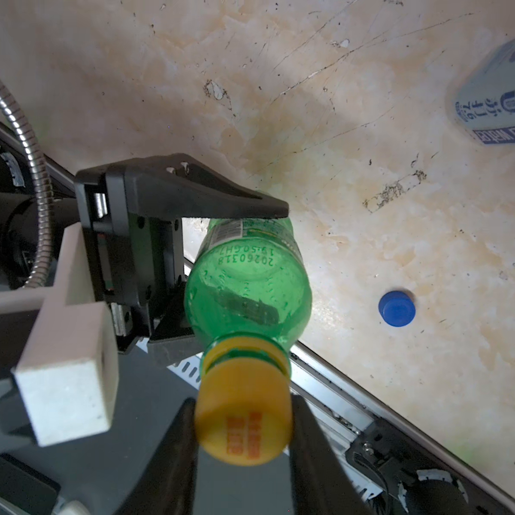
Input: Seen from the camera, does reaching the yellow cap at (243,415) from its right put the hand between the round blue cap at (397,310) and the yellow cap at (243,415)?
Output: Yes.
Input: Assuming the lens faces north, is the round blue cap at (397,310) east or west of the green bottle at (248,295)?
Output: East.
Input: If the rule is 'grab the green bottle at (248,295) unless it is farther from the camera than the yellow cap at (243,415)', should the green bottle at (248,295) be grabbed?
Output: No.
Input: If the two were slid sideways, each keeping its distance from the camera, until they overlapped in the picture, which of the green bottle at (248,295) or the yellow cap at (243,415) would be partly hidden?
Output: The green bottle.
